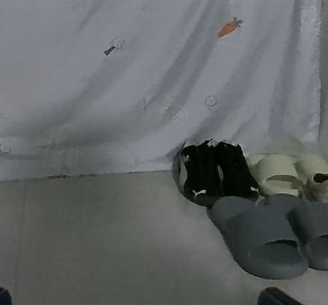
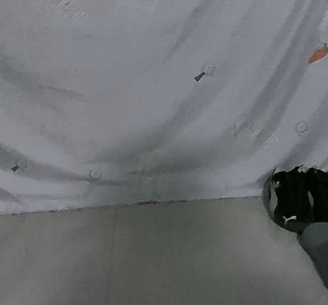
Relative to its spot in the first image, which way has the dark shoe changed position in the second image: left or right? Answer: right
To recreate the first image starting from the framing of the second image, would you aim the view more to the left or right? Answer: right
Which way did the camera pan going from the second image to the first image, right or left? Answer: right
